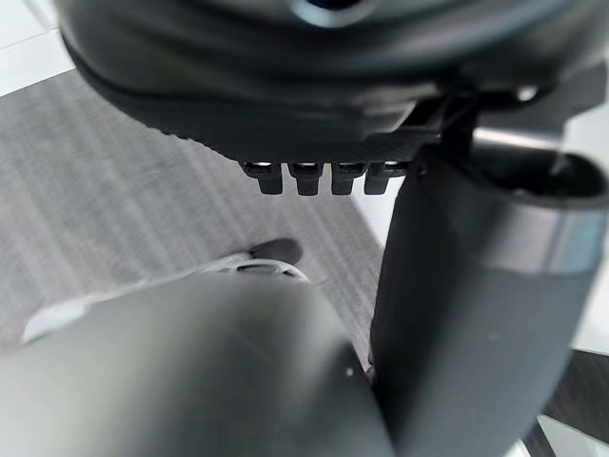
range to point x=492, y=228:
3.9 cm
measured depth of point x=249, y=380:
6.8 cm
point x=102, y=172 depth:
53.6 cm
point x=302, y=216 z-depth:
60.7 cm
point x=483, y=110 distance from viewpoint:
4.4 cm
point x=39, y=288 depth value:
49.6 cm
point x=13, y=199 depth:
50.2 cm
